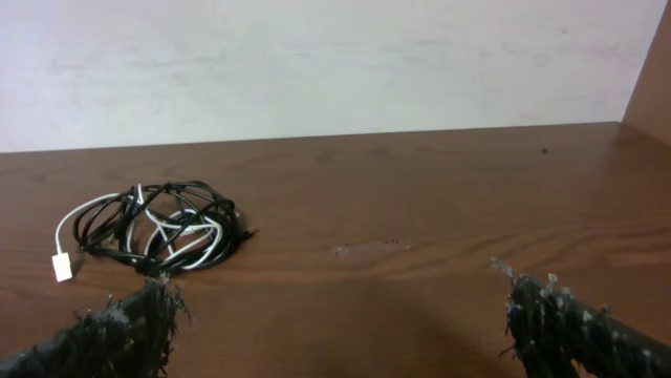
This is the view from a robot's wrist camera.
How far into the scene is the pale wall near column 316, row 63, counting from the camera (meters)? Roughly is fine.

0.56m

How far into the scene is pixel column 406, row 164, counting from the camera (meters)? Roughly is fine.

0.52m

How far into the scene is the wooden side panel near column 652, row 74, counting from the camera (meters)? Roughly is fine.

0.56m

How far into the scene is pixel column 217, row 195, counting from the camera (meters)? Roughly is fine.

0.41m

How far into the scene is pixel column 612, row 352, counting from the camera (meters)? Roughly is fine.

0.06m

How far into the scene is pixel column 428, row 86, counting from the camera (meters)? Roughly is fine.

0.58m

